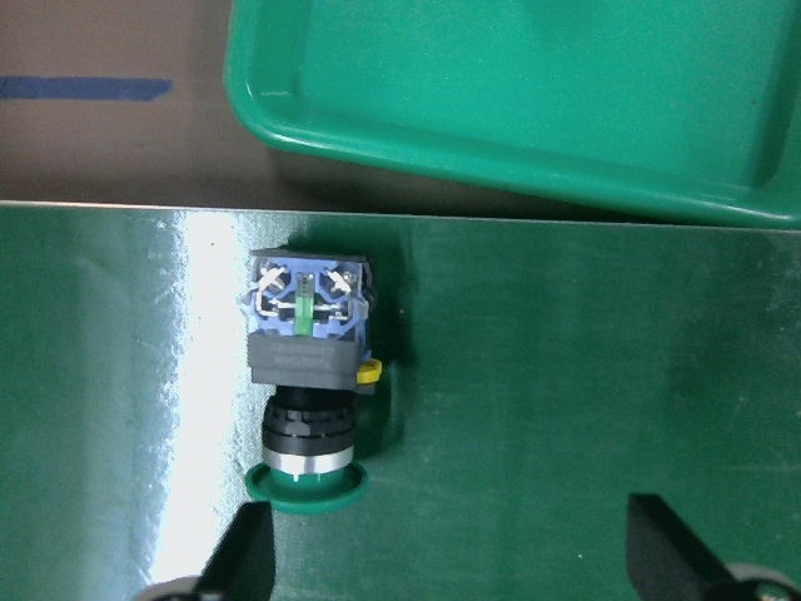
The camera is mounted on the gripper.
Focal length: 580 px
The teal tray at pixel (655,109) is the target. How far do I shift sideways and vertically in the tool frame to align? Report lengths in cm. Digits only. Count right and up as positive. [9.3, 12.7]
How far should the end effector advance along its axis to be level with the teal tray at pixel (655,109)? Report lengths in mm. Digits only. 98
